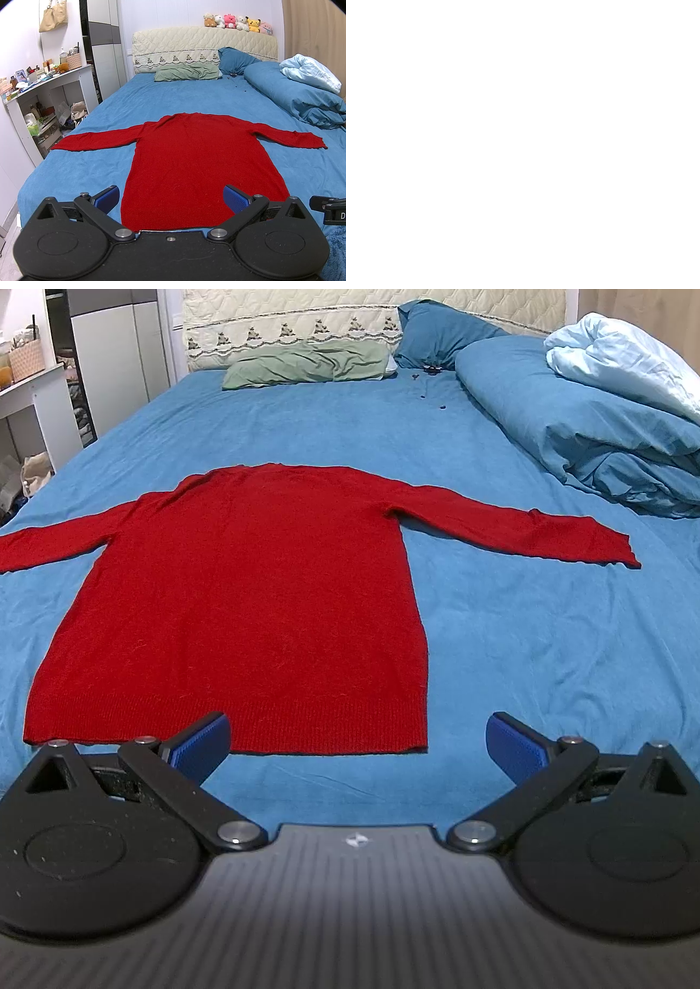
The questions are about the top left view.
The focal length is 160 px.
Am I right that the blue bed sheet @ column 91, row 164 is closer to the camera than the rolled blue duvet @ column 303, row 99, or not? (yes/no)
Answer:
Yes.
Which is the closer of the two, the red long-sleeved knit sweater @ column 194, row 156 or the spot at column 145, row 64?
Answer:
red long-sleeved knit sweater @ column 194, row 156
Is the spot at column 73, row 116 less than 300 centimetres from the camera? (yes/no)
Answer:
Yes.
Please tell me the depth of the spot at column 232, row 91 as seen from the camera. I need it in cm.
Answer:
106
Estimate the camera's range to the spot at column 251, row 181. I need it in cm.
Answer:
41
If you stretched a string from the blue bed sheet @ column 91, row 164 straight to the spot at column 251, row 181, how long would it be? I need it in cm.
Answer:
53
